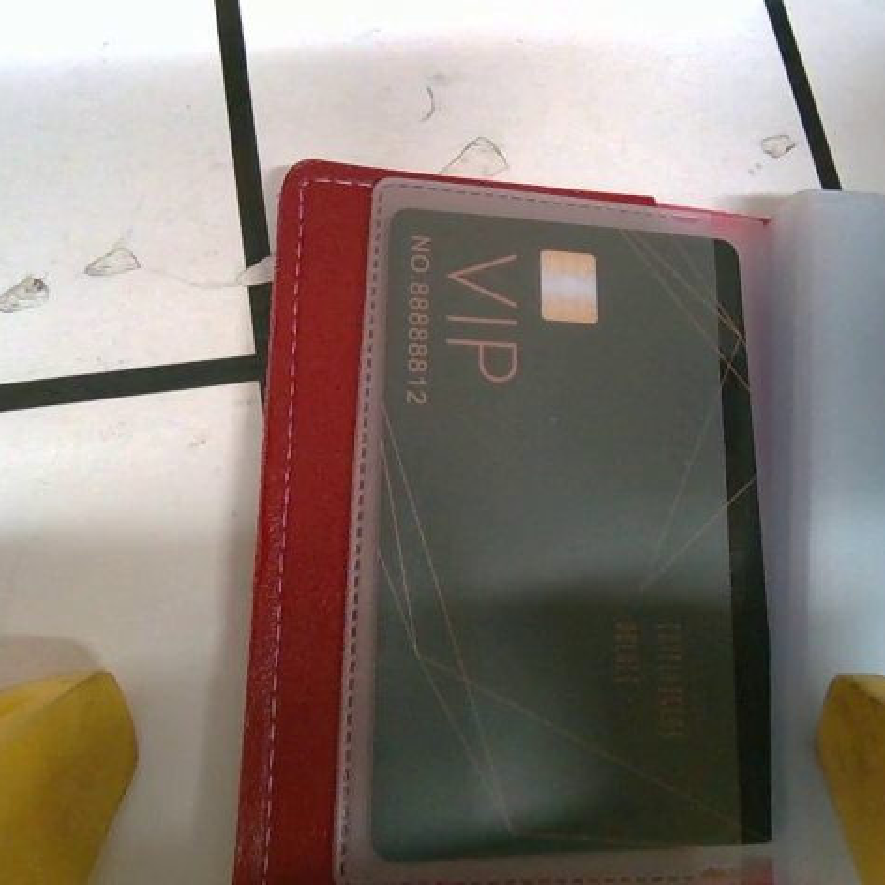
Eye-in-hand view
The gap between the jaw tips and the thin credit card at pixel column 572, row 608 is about 1.8 centimeters.
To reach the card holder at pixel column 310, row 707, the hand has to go left.
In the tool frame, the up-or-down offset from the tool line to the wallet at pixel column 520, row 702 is 0.1 centimeters up.
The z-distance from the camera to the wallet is 9.3 centimeters.
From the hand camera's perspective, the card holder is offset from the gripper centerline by 0.3 centimeters up.
